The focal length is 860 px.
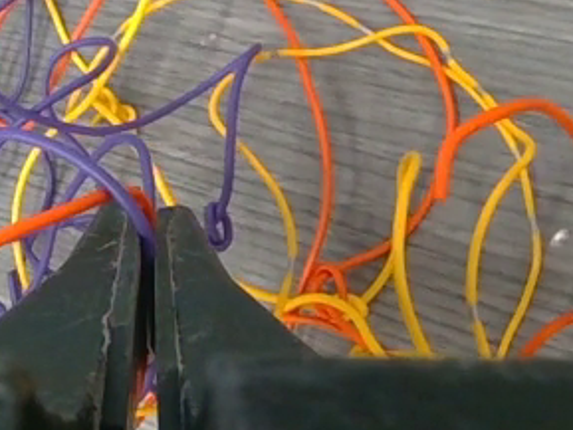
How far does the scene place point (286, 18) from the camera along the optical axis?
206 millimetres

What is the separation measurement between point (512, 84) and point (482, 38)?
1.2cm

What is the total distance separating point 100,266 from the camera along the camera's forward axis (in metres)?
0.108

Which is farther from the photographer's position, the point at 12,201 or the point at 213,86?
the point at 12,201

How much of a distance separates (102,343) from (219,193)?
0.127 meters

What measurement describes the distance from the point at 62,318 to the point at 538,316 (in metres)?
0.119

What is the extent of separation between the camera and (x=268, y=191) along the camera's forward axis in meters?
0.206

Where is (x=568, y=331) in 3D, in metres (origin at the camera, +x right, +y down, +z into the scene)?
(0.054, 0.022, 0.182)

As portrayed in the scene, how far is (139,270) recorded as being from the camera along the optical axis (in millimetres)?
111

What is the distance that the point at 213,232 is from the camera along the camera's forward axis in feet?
0.683

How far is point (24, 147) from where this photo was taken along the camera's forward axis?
0.234m

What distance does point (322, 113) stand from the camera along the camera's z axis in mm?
201

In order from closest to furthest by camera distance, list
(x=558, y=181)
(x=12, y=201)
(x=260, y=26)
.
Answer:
(x=558, y=181)
(x=260, y=26)
(x=12, y=201)

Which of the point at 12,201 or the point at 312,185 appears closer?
the point at 312,185

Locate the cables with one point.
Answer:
(270,119)

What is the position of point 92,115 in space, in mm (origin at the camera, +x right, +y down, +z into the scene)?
(-52, -26, 224)

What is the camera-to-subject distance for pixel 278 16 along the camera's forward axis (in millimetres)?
207

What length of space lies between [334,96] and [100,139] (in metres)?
0.065
